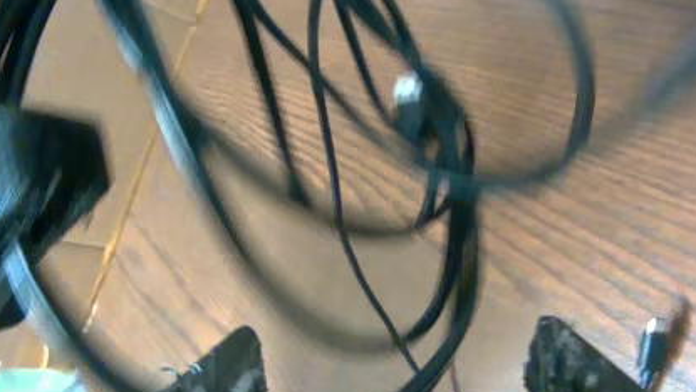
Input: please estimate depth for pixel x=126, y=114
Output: Around 83.2 centimetres
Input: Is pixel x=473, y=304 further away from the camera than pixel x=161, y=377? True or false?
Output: False
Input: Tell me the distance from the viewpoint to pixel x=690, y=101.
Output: Around 29.1 centimetres
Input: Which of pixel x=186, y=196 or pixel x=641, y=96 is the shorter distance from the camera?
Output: Pixel x=641, y=96
